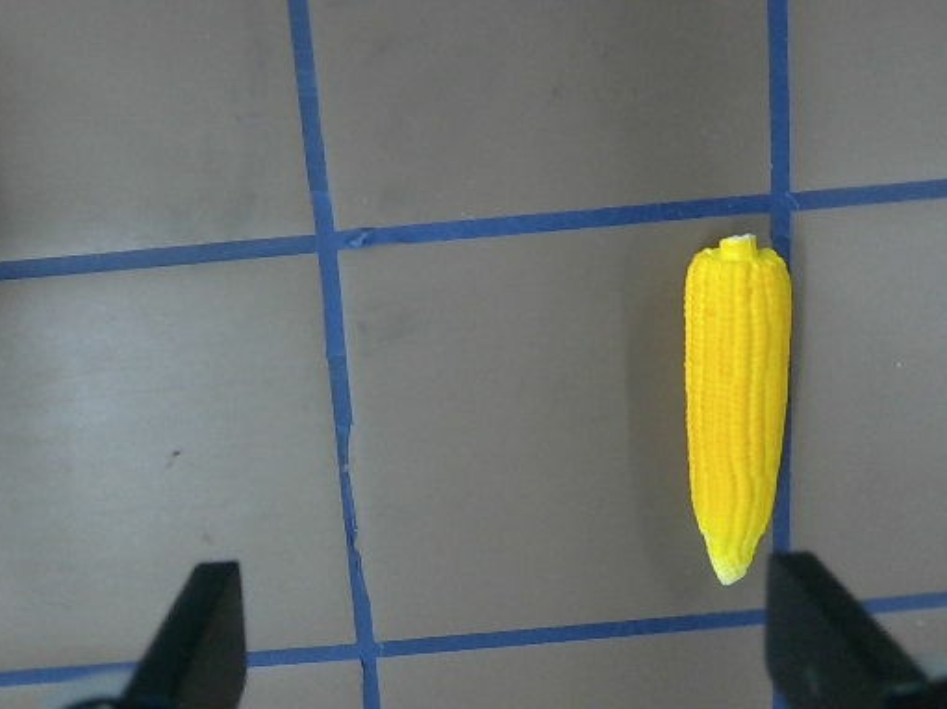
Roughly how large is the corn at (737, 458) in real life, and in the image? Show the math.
Physical size ≈ 18.3 cm
Edges: (737, 237), (737, 580)
Size in the image = 580 − 237 = 343 px
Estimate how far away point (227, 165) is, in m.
0.44
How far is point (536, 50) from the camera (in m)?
0.43
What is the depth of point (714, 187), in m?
0.45
